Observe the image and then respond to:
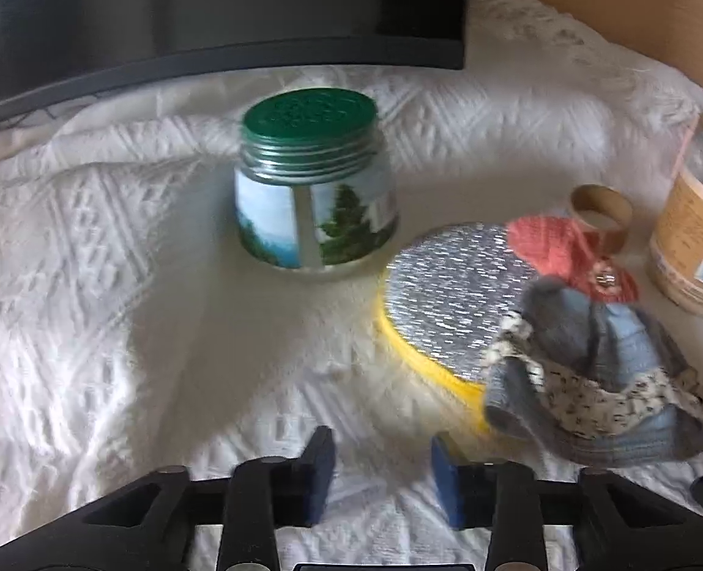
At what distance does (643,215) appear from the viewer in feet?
0.889

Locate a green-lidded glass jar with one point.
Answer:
(314, 197)

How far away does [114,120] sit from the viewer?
277 millimetres

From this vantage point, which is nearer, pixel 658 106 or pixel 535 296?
pixel 535 296

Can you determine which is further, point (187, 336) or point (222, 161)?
point (222, 161)

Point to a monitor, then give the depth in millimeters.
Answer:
(197, 1), 229 millimeters

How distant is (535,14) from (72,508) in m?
0.414

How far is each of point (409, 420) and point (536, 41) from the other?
0.295m

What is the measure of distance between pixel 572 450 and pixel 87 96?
38.8 centimetres

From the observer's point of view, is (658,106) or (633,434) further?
(658,106)

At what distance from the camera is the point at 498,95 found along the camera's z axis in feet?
0.961

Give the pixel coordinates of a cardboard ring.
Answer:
(601, 215)

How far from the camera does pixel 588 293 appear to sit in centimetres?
18.0

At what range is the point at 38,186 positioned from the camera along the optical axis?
21.9cm

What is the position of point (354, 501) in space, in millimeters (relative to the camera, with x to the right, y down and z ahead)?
(0, 78, 152)

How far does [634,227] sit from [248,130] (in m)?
0.246

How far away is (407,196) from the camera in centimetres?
27.5

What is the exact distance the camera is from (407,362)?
0.195 meters

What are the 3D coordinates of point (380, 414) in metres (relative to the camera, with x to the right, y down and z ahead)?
(0.011, 0.052, 0.178)

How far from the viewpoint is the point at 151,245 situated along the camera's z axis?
7.90 inches
